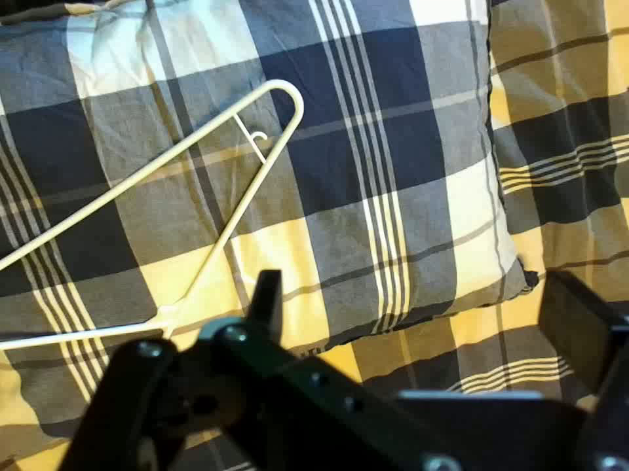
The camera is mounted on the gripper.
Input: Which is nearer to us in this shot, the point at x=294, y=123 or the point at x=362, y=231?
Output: point at x=294, y=123
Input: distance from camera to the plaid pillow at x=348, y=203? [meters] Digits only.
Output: 0.460
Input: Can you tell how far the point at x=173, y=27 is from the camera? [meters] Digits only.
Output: 0.415
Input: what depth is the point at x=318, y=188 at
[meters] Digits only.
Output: 0.447
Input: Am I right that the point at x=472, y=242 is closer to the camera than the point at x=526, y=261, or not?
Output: yes
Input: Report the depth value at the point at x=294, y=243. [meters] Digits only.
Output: 0.457
